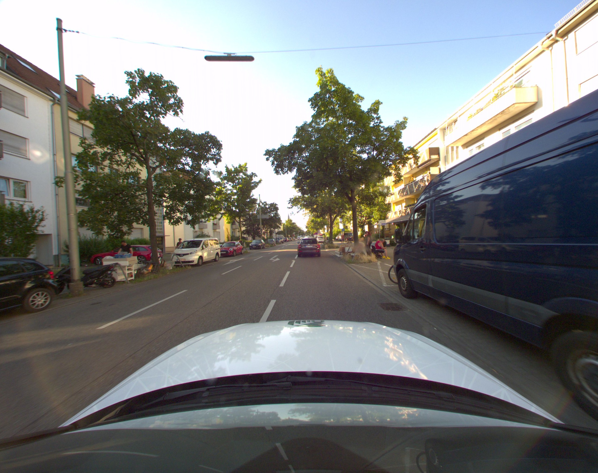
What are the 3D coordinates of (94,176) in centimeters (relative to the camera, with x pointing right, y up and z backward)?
(-822, 226, -879)

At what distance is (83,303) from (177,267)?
6.44 metres

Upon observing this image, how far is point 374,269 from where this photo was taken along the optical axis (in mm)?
9578

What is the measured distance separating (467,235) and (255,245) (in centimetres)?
3137

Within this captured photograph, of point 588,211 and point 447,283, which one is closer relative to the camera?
point 588,211

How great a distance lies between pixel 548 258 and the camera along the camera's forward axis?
2.00 metres

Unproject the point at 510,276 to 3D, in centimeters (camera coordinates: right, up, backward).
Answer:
(222, -43, -239)

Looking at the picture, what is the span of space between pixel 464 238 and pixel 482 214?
1.47ft

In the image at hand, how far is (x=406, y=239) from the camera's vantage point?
509cm

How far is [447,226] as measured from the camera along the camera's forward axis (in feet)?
11.6

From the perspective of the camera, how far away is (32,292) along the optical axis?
5.66 m

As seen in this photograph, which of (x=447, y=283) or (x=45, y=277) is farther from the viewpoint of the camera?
(x=45, y=277)

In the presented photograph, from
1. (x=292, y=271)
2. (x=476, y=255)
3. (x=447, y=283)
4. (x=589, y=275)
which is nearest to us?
(x=589, y=275)

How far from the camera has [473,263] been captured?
2.97 m

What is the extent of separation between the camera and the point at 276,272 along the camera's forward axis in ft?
31.8

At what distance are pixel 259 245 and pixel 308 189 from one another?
2133 cm

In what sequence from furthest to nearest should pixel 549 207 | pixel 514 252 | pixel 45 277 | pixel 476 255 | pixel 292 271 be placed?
pixel 292 271
pixel 45 277
pixel 476 255
pixel 514 252
pixel 549 207

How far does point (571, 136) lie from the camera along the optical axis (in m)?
1.86

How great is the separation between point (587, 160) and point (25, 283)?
33.2 feet

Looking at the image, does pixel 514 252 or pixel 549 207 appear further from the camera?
pixel 514 252

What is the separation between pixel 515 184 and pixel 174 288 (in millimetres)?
8704

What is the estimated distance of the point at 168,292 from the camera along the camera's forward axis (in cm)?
704

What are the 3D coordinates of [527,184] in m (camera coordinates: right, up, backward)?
(2.25, 0.50, -2.25)
